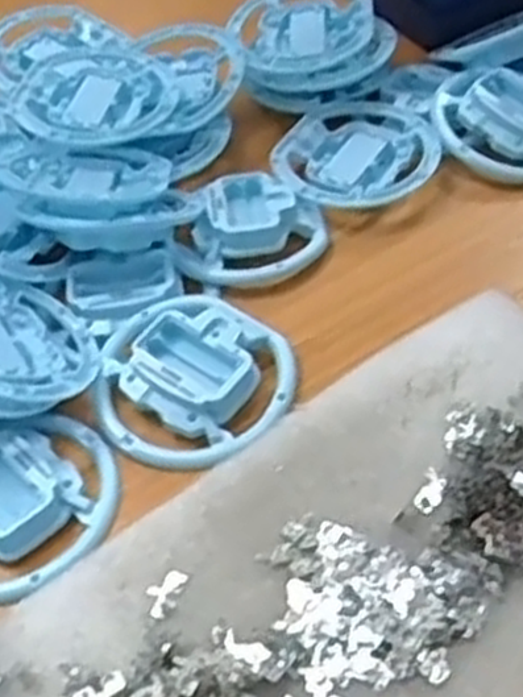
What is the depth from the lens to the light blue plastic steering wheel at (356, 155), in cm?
64.8
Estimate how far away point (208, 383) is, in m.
0.51
